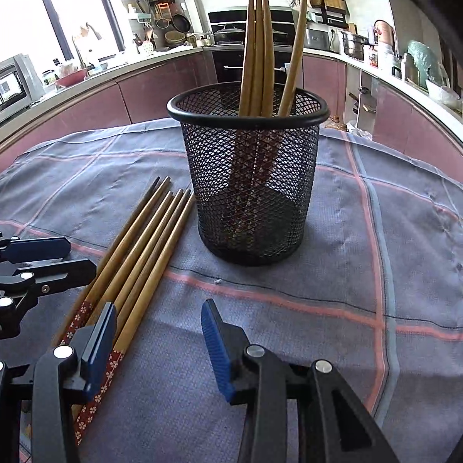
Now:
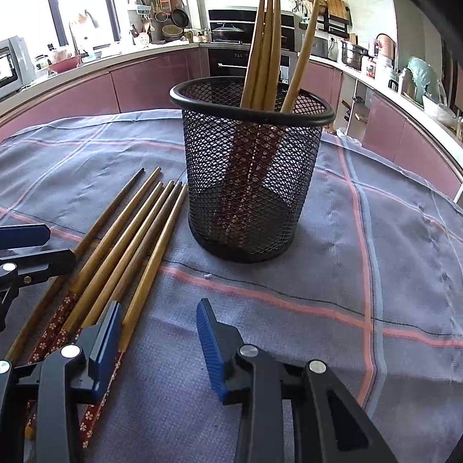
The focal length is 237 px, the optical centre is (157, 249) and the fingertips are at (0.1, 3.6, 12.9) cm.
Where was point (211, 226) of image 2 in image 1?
[218, 232]
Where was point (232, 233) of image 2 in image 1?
[239, 238]
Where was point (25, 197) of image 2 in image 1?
[41, 212]
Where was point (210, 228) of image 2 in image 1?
[218, 234]
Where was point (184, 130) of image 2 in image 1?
[185, 140]
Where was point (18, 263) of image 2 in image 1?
[35, 273]
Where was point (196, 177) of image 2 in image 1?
[202, 185]
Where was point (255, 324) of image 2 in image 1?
[264, 326]
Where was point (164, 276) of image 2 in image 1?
[176, 283]
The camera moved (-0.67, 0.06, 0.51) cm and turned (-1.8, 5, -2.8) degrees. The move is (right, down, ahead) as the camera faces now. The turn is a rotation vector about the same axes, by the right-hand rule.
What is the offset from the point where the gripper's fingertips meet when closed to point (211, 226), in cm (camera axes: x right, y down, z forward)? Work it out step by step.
Match in image 1: (218, 232)
Lens distortion: too large to triangulate
Estimated depth ≈ 14.2 cm
Right of the camera = (x - centre x) · depth / focal length = (211 - 157) · 14.2 / 237 = 3.2 cm
Down from the camera = (y - centre y) · depth / focal length = (226 - 249) · 14.2 / 237 = -1.4 cm
Offset = (right, down, depth) - fingertips = (3.2, -1.4, 14.2) - (0.1, 3.6, 12.9) = (3.1, -5.0, 1.3) cm
Is that point where the fingertips would close? no
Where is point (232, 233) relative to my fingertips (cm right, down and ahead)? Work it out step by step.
Match in image 1: (239, 238)
Lens distortion: small
With the camera's turn undone = (239, 238) rotated by (1.8, -5, 2.8) degrees = (217, 234)
Shift in x = 217 - 232 = -15 px
Pixels from centre = 217 - 157 = 60 px
Depth = (focal length · move right - pixels from centre · move ahead) / shift = (237 · (-0.67) - 60 · 0.51) / (-15) = (-158.79 - 30.6) / (-15) = -189.39 / (-15) = 12.6 cm
Right of the camera ≈ 4.2 cm
Down from the camera ≈ -0.9 cm
Offset = (right, down, depth) - fingertips = (4.2, -0.9, 12.6) - (0.1, 3.6, 12.9) = (4.1, -4.5, -0.3) cm
Is that point where the fingertips would close? no
